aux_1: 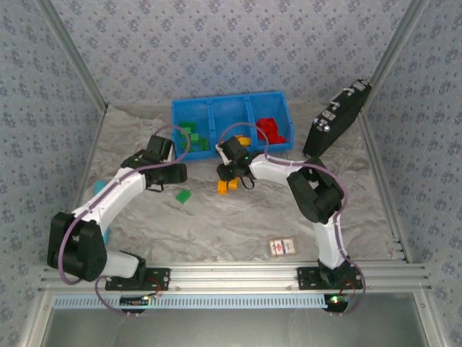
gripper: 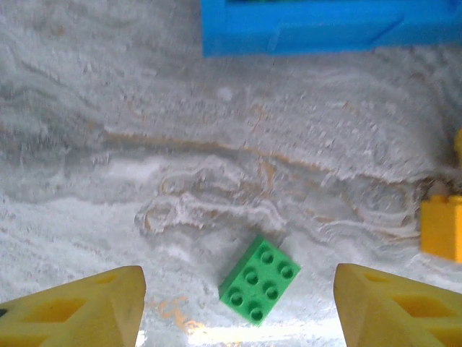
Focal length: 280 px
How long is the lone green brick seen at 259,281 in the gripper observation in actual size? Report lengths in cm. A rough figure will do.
Approx. 5cm

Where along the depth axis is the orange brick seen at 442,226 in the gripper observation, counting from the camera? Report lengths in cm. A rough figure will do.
Approx. 19cm

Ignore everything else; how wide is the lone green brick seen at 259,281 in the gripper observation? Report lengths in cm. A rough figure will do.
Approx. 3cm

